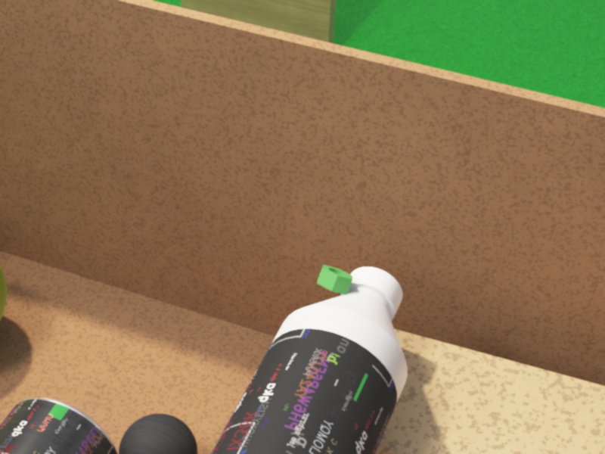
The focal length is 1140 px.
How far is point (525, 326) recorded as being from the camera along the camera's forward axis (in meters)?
0.63

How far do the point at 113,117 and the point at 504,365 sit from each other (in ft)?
0.85

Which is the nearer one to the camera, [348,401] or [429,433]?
[348,401]

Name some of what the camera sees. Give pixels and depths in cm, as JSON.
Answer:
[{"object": "nut", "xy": [335, 279], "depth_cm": 56.8}]

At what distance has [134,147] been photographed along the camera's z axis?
0.66 metres

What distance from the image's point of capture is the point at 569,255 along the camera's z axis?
23.32 inches

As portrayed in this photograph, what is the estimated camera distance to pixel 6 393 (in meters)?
0.68

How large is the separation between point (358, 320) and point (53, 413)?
168mm

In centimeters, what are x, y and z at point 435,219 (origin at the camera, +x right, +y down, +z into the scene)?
(7.2, -0.4, 61.1)

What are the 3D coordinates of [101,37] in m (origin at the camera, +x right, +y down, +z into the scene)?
(-0.109, -0.103, 0.620)

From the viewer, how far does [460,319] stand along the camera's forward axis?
0.65 m

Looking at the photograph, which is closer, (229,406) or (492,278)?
(492,278)

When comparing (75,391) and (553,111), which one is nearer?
(553,111)

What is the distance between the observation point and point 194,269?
0.71m

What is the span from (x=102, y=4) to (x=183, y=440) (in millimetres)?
236

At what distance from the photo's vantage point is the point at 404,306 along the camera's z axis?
2.164ft

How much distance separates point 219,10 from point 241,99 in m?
1.82

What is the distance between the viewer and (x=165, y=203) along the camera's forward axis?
681 millimetres
